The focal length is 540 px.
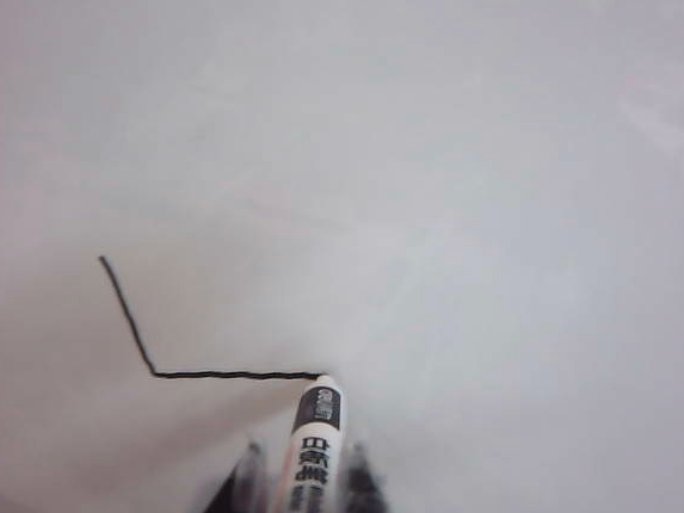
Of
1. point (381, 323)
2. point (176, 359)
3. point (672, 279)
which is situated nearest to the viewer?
point (672, 279)

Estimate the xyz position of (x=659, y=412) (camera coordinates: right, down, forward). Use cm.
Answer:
(9.4, 4.6, 16.0)

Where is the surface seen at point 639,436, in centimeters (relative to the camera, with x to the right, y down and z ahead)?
(9.1, 5.5, 16.5)

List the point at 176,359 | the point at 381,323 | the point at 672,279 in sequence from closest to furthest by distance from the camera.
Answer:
the point at 672,279 → the point at 381,323 → the point at 176,359

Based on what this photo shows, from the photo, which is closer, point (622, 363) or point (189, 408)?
point (622, 363)

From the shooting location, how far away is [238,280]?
0.628 feet

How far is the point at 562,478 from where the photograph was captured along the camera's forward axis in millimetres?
180

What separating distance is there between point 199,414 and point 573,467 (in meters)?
0.14

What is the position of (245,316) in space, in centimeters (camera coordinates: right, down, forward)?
(-3.4, 2.1, 19.5)

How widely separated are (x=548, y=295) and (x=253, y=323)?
0.10 metres

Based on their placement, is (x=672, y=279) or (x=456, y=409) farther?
(x=456, y=409)

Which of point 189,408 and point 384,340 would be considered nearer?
point 384,340

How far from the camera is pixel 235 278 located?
0.19m

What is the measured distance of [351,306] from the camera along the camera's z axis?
0.18 meters

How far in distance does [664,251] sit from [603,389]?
0.05 meters

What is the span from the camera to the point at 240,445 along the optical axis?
0.703 feet

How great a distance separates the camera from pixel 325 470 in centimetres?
9.5

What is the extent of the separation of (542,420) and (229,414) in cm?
11.4

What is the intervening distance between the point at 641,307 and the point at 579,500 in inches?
2.90

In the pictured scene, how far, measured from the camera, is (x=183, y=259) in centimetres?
19.6

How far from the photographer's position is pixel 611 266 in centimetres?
15.0

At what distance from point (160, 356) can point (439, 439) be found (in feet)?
0.36

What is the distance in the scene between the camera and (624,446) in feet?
0.55
